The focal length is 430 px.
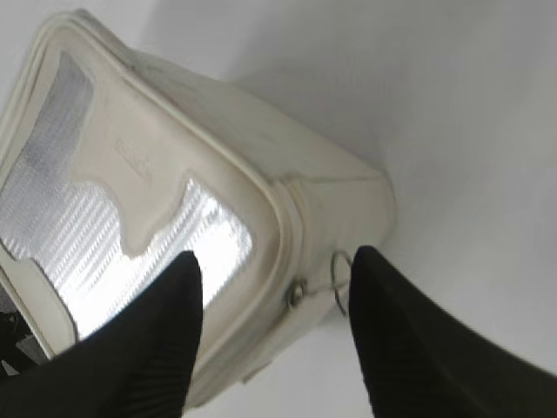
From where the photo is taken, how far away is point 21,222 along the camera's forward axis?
213 millimetres

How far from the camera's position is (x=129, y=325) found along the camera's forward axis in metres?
0.081

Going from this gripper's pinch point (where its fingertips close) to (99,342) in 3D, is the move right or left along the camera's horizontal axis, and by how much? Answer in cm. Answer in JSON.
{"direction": "left", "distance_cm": 3.1}

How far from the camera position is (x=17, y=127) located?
21.5 cm

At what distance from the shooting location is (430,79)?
0.241 meters

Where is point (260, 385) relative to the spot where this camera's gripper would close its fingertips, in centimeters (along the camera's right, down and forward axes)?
(-1.2, 10.6, 17.4)

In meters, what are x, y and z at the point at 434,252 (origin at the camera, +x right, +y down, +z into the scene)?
(0.086, 0.033, 0.238)

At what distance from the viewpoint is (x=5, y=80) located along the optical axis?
0.466 m

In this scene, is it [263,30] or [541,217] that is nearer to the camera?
[541,217]

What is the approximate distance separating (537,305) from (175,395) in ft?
0.629

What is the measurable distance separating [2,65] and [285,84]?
36.2cm

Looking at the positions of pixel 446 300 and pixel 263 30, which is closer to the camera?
pixel 446 300

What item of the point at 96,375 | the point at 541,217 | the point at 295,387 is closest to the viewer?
the point at 96,375

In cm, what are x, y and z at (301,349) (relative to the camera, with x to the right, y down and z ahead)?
(1.4, 10.2, 27.9)

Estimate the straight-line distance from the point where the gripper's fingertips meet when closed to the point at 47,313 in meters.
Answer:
0.137

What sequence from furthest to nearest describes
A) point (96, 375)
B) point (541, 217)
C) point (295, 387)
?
point (295, 387), point (541, 217), point (96, 375)

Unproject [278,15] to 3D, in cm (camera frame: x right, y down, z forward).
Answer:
(-0.2, -12.1, 29.2)

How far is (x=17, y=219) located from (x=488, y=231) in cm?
24.0

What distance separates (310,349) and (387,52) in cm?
19.0

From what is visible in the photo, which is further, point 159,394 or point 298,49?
point 298,49

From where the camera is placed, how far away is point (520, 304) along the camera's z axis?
0.217m

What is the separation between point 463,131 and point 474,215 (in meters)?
0.045

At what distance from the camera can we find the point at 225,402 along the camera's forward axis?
309mm

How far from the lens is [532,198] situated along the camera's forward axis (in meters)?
0.215

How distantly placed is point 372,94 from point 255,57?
92 mm

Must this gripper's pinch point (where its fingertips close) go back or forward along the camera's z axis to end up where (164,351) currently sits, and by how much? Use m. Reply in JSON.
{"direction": "back", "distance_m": 0.034}

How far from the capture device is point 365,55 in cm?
26.0
